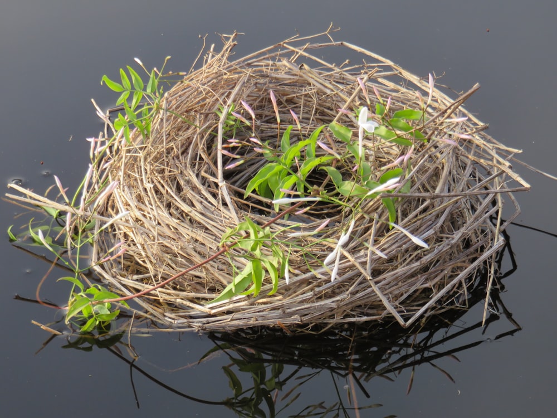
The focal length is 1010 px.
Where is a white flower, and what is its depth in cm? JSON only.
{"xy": [338, 251], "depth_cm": 43.6}
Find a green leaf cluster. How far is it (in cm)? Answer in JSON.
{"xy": [254, 259], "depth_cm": 44.5}
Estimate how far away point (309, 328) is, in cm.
48.5
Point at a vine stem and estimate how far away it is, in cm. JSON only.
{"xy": [198, 265], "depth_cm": 46.3}
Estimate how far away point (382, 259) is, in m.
0.479
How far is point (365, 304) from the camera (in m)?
0.492
